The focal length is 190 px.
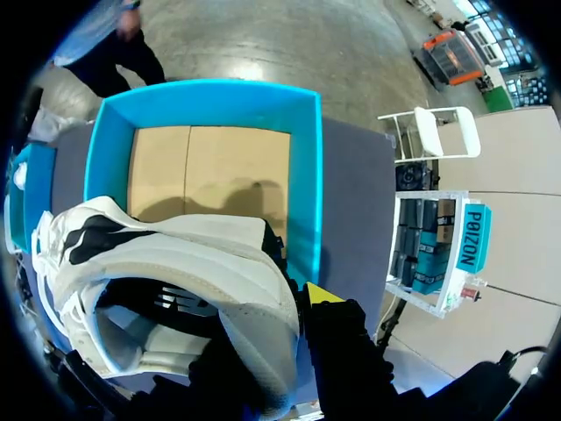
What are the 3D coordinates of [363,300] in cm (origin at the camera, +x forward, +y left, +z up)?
(46.0, -20.3, -24.2)

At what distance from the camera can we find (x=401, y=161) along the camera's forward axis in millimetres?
1339

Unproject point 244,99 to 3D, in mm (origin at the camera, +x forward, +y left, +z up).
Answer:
(240, 75, 181)

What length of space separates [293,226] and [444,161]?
6.974 feet

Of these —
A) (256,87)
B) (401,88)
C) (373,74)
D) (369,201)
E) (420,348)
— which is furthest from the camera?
(401,88)

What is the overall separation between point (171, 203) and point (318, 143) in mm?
290

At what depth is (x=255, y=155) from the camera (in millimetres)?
346

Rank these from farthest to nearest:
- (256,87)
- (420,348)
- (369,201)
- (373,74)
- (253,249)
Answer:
(373,74) > (420,348) > (369,201) > (256,87) > (253,249)

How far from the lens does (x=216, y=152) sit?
1.061ft

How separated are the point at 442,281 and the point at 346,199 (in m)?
1.323

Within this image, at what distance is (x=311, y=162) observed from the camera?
25.8 centimetres

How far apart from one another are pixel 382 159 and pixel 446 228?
87.9 cm

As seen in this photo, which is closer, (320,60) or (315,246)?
(315,246)

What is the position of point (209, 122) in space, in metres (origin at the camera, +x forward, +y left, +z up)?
(0.299, 0.159, 0.181)

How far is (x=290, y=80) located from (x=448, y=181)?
1.841 metres

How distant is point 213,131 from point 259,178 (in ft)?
0.450

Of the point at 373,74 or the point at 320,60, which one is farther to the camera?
the point at 373,74

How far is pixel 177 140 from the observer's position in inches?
11.63

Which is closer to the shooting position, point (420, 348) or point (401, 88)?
point (420, 348)

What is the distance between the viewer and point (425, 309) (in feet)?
2.877

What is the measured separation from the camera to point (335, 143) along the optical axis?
1.310 feet

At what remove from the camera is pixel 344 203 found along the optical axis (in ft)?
1.363

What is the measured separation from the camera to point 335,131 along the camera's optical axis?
398mm
